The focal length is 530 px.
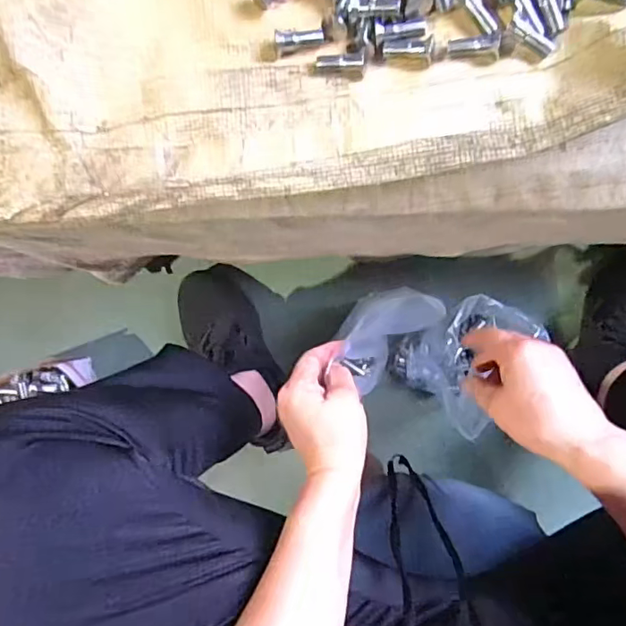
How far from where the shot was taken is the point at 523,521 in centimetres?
51.1

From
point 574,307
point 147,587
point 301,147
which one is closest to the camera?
point 147,587

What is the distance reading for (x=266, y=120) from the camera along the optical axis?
375mm

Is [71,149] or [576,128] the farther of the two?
[71,149]

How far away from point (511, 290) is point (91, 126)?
52.1 cm

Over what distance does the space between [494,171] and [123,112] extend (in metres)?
0.269

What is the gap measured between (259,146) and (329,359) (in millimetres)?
173

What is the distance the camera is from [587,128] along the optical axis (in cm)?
33.4

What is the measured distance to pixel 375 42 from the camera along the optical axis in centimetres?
37.6

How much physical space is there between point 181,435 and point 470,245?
1.208ft

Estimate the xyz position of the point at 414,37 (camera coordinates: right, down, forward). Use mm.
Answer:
(71, -192, 372)

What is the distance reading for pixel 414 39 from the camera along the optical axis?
371 millimetres

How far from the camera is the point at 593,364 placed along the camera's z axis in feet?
1.974

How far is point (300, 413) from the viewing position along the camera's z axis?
39.4cm

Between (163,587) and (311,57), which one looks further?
(311,57)

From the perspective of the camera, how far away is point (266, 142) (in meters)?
0.373

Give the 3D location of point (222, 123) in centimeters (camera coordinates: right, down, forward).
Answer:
(-6.4, -13.2, 37.4)

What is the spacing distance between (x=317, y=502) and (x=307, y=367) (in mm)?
104

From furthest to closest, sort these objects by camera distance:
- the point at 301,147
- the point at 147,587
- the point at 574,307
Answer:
the point at 574,307 > the point at 301,147 > the point at 147,587

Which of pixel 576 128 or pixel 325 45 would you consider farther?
pixel 325 45

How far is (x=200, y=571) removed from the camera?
344 millimetres

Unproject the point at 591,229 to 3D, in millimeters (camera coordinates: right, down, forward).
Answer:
(273, -82, 524)

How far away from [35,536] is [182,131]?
27.2 centimetres
